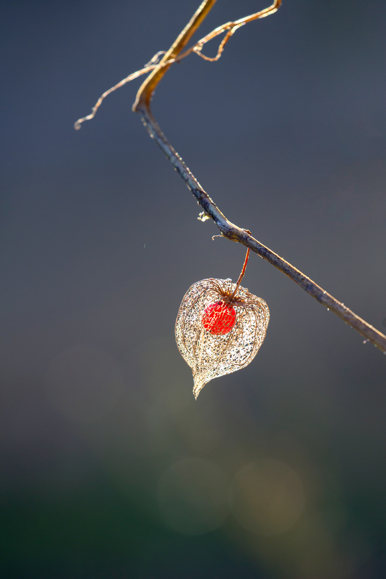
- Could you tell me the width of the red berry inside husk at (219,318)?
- around 1.4 centimetres
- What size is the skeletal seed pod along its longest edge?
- around 5.1 centimetres
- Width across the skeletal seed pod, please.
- around 3.6 centimetres
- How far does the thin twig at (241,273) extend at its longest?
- around 2.5 centimetres
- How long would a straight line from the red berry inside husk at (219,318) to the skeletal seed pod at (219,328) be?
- around 0.4 centimetres
